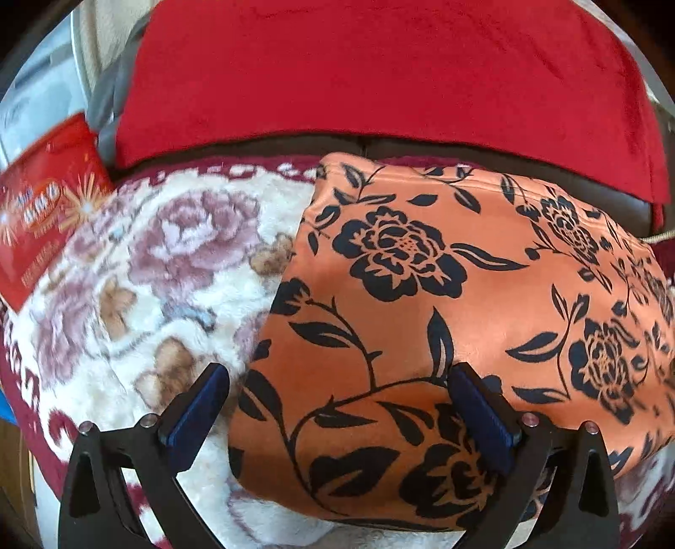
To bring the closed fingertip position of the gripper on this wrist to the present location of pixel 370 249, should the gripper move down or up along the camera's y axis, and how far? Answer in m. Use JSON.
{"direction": "up", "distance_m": 0.058}

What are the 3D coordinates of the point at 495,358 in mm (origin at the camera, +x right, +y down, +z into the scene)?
(80, 35, 108)

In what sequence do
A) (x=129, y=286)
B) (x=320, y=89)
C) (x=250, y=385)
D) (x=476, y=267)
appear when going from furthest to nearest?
(x=320, y=89)
(x=129, y=286)
(x=476, y=267)
(x=250, y=385)

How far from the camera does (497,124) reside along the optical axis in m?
0.248

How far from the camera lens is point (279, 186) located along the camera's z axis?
264 mm

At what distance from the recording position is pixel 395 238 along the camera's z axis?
0.523 feet

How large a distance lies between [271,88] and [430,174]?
0.280m

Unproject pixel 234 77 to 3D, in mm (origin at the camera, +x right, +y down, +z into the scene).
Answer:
(-158, -334, 282)

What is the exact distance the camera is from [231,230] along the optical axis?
0.740 ft

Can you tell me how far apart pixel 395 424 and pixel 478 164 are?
13.80 inches

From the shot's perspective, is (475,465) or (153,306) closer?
(475,465)

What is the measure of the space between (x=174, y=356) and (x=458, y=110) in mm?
414

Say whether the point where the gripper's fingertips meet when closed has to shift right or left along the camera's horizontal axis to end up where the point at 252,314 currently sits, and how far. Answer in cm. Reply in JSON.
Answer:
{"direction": "left", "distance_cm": 5.9}

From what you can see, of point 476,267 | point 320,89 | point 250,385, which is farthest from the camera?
point 320,89

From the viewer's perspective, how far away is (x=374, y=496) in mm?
73

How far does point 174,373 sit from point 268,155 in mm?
331

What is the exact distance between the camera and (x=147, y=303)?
0.174m

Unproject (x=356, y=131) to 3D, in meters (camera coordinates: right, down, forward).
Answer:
(0.030, -0.220, 0.312)

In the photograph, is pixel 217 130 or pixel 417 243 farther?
pixel 217 130

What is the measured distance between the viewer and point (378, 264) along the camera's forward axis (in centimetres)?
14.6

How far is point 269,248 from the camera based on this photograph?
21.4 cm

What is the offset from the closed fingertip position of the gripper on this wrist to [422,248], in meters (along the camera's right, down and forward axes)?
(0.055, -0.060, 0.022)

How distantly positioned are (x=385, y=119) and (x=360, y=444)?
0.358 m

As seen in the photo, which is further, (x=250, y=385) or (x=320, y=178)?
(x=320, y=178)

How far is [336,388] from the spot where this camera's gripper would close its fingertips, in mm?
27

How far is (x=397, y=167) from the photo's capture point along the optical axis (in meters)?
0.204

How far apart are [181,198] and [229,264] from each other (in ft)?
0.437
